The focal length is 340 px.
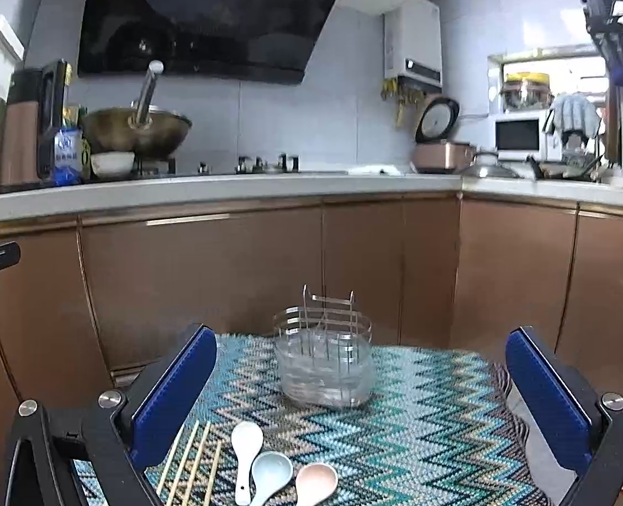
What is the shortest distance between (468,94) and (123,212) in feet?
5.69

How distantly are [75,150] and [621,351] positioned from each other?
1662 millimetres

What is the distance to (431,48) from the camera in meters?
1.49

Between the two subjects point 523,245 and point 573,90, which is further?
point 573,90

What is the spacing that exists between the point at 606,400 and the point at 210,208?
2.300ft

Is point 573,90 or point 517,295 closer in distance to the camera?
point 517,295

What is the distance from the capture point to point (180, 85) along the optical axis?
1.08 m

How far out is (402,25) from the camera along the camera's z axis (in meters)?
1.37

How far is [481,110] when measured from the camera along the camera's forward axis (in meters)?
1.51

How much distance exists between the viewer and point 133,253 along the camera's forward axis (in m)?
0.61

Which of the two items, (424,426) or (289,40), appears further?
(289,40)

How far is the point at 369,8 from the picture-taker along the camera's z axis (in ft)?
4.38

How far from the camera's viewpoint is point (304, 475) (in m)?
0.34

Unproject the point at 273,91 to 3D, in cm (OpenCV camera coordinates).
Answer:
(-17.3, -64.9, 127.4)

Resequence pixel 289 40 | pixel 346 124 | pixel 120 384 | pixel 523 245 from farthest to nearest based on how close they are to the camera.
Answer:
1. pixel 346 124
2. pixel 289 40
3. pixel 523 245
4. pixel 120 384

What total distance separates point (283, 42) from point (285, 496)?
4.263ft

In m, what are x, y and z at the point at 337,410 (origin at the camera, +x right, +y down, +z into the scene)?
(0.033, 0.239, 0.478)

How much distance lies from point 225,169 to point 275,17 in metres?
0.59

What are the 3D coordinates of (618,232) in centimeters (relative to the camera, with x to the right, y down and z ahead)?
(85.3, -4.0, 66.4)

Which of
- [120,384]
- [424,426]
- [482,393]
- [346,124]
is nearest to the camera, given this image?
[424,426]

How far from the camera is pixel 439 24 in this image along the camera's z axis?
148.7 cm

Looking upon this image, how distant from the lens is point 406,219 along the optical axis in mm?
1004

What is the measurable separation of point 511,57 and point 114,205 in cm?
182.9
